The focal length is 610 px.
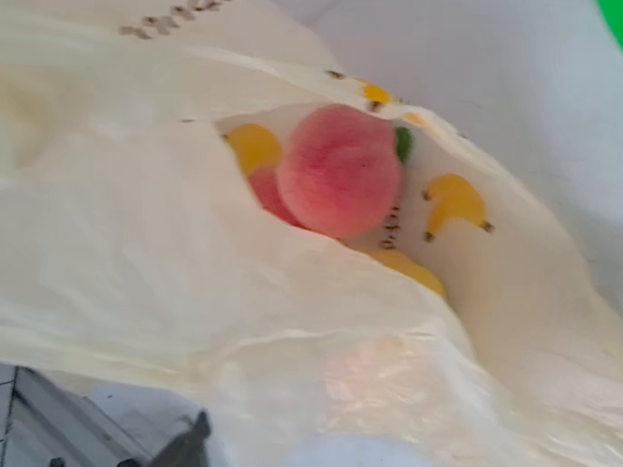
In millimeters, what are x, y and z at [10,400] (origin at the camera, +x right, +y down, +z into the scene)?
(-287, 145, 729)

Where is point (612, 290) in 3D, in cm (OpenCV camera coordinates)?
(14.3, 2.7, 27.6)

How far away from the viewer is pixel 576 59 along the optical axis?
0.282 m

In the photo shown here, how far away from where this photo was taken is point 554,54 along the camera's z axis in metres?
0.290

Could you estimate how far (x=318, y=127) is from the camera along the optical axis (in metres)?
0.323

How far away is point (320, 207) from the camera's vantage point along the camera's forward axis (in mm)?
324

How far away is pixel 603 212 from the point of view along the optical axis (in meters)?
0.276

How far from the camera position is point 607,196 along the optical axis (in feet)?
0.900

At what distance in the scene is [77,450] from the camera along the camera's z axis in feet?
2.106

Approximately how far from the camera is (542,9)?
29.4cm

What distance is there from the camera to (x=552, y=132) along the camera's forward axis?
0.293 m
